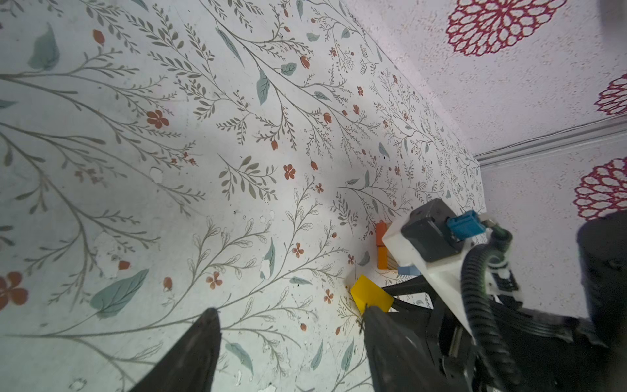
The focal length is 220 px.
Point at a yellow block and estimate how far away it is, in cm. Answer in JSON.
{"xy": [369, 294], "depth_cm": 24.4}
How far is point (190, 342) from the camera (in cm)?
7.3
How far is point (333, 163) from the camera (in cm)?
29.1
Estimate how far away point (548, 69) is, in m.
0.474
